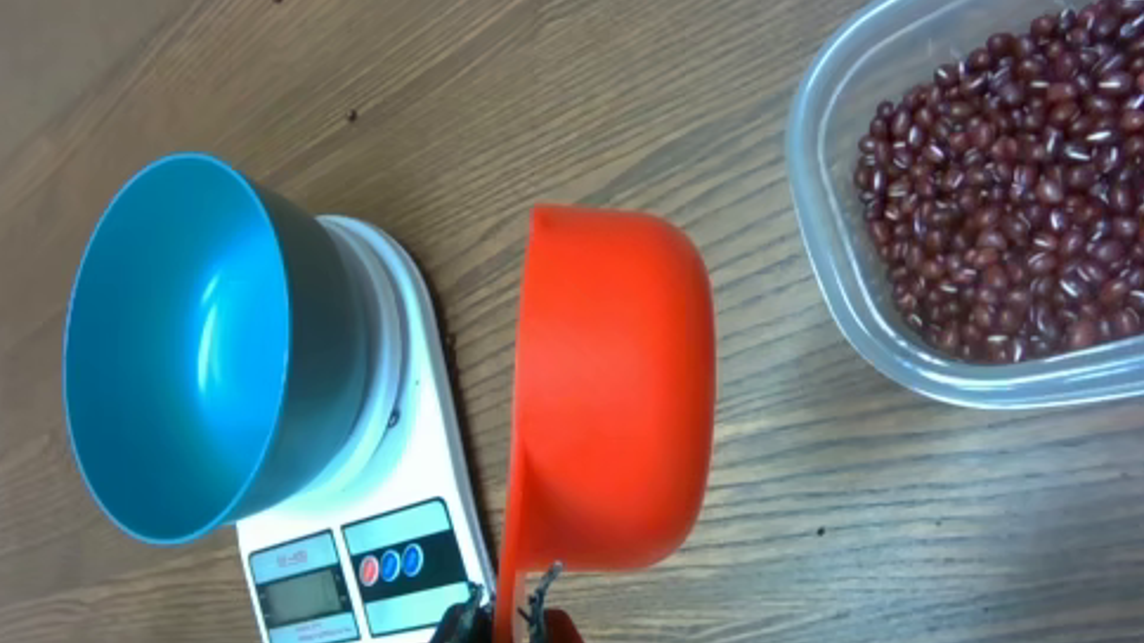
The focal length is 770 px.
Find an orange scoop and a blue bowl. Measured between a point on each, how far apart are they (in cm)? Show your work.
Orange scoop: at (615, 473), depth ≈ 9.0 cm
Blue bowl: at (216, 313), depth ≈ 40.3 cm
Difference in the image plane ≈ 17.9 cm
Depth difference = 40.3 - 9.0 = 31.3 cm
Distance = sqrt(difference in the image plane^2 + depth difference^2) = sqrt(17.9^2 + 31.3^2) = 36.1 cm
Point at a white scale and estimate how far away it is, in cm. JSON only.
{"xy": [362, 556], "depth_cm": 36.7}
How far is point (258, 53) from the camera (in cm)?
47.6
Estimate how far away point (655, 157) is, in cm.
32.1
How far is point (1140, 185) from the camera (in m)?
0.195
